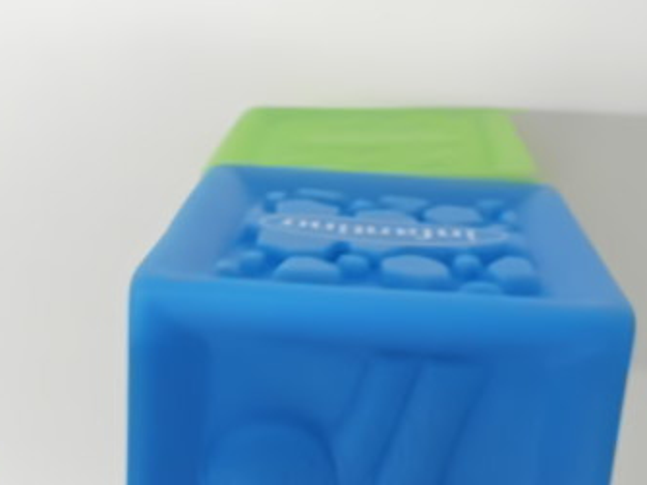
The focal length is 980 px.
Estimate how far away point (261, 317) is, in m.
0.10
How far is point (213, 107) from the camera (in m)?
0.20
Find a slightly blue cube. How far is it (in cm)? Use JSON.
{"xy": [381, 362], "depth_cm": 10.4}
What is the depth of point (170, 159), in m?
0.20
